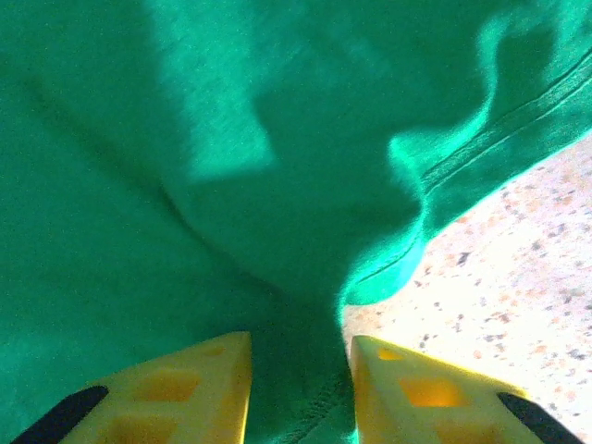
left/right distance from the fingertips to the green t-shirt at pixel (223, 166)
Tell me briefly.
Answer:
Estimate: 0.022 metres left.
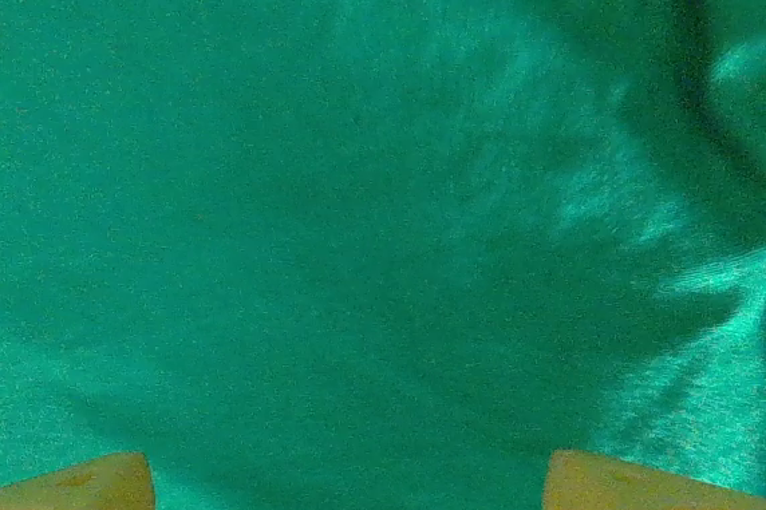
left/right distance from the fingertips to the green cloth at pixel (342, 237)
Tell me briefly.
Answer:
Estimate: 0.001 metres left.
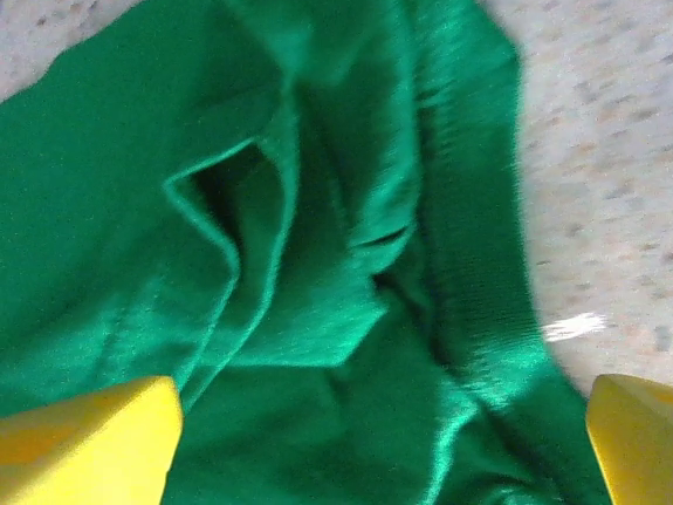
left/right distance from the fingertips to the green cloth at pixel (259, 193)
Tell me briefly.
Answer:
Estimate: 0.031 metres left.
